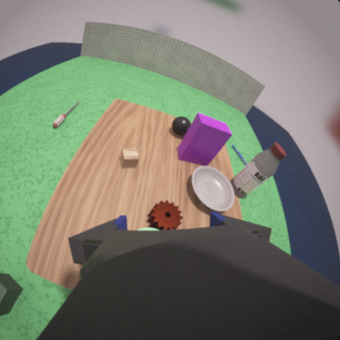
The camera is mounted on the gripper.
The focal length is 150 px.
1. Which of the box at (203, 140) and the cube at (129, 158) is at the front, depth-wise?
The cube
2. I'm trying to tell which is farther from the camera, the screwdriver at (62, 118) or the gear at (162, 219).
The screwdriver
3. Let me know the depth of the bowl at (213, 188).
27.3 cm
